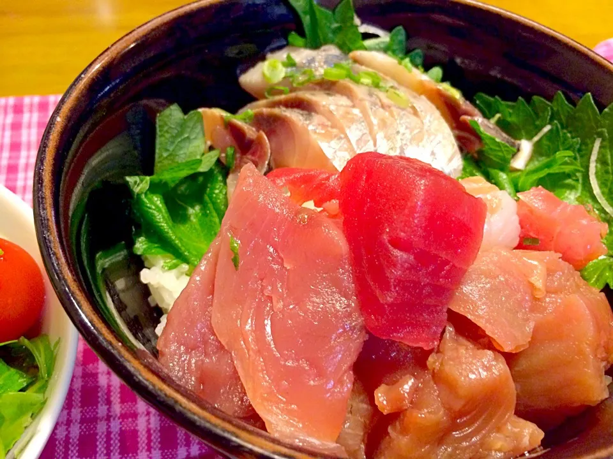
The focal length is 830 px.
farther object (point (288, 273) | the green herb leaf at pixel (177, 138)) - the green herb leaf at pixel (177, 138)
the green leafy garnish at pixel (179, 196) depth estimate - 236 mm
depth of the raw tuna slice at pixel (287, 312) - 186 mm
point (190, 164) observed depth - 231 mm
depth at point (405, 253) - 181 mm
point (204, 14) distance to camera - 231 mm
